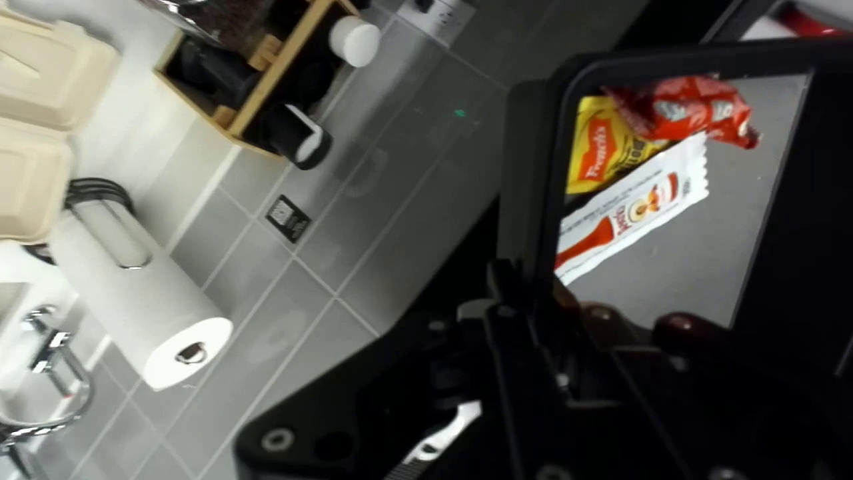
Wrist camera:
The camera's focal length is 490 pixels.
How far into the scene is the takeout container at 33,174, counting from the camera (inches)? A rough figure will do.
26 in
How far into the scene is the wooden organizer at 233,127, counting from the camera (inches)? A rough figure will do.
27 in
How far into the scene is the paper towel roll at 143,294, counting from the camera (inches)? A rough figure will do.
26 in
